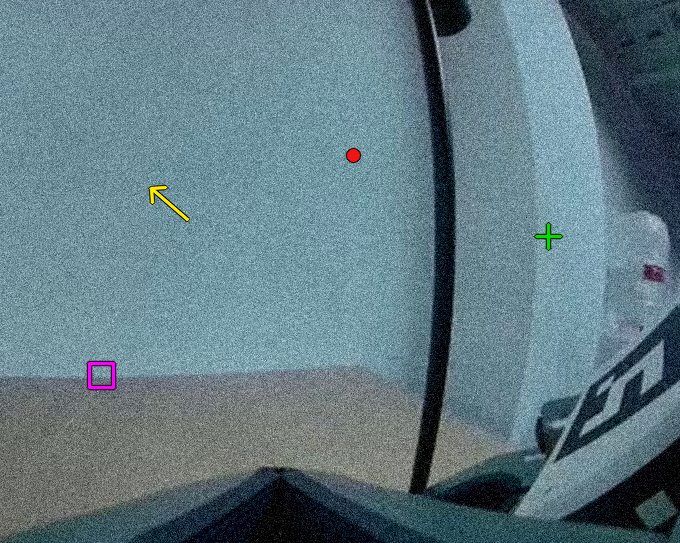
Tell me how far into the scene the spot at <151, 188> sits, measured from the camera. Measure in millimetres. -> 525 mm.
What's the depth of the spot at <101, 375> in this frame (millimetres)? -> 460 mm.
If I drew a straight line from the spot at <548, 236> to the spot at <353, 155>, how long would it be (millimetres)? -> 509 mm.
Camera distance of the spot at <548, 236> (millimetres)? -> 708 mm.
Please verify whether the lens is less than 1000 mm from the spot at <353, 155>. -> Yes.
